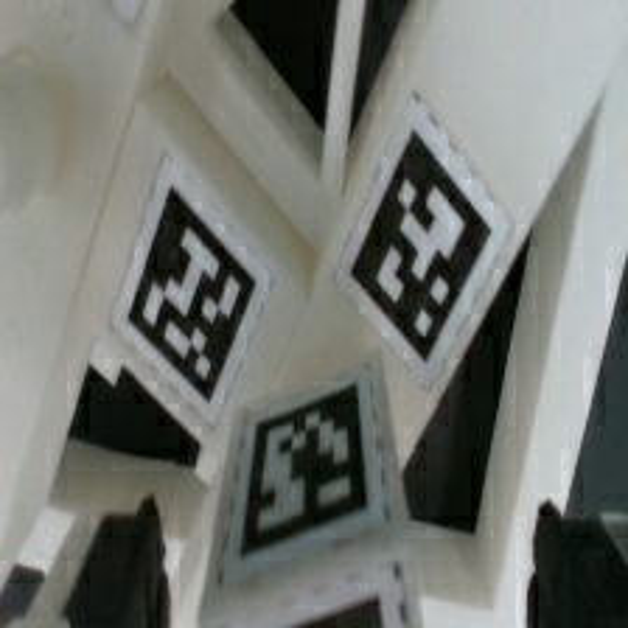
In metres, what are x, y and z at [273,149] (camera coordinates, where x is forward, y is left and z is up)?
(0.096, 0.010, 0.020)

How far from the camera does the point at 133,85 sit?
0.282 feet

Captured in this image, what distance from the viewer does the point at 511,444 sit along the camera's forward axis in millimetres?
193

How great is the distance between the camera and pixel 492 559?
0.668 ft

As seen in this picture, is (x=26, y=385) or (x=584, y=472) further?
(x=584, y=472)

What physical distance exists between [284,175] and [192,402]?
36mm

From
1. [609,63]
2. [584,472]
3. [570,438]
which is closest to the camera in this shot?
[609,63]

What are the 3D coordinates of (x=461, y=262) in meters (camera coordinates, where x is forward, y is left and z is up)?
(0.091, -0.029, 0.005)

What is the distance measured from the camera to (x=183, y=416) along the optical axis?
10.2 centimetres

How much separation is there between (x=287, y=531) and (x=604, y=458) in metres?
0.200

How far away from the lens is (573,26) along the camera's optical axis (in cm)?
8.1

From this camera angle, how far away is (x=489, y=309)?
198 mm

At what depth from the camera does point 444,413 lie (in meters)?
0.210

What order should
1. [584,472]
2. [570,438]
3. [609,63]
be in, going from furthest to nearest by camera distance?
1. [584,472]
2. [570,438]
3. [609,63]

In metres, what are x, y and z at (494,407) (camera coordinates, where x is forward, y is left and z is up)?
(0.208, -0.083, -0.026)

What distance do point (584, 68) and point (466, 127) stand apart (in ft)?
0.071

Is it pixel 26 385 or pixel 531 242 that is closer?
pixel 26 385

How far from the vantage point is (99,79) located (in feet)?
0.281

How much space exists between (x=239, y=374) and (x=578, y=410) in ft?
0.468

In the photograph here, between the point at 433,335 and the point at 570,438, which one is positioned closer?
the point at 433,335

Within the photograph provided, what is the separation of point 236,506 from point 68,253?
49 millimetres

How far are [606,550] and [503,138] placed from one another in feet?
0.145

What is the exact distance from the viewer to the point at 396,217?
90 mm
